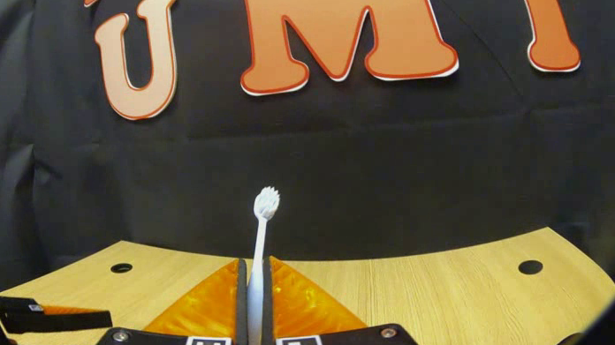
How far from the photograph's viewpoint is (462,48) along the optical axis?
34.8cm

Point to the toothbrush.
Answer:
(258, 245)

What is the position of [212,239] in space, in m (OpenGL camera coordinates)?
(-0.195, -0.167, -0.563)

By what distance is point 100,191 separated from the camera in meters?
0.61

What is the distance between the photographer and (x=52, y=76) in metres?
0.51

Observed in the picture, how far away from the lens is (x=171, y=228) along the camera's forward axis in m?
0.58

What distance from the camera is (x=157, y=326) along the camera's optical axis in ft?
0.25

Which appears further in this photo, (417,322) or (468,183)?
(468,183)

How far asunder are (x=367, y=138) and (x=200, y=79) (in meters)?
0.32

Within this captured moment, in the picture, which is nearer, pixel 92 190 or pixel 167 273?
pixel 167 273

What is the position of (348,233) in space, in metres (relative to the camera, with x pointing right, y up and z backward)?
(0.076, -0.123, -0.489)

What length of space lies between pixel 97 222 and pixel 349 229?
0.69 meters

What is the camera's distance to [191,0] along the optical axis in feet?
1.34

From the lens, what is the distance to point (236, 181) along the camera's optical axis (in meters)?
0.50

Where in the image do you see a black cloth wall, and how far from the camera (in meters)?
[354,167], 0.451 meters

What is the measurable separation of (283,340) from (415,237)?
1.467 feet

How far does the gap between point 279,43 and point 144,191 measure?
47.0 cm

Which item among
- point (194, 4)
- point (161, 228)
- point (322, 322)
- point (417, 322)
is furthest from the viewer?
point (161, 228)

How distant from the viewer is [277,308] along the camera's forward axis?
0.331ft
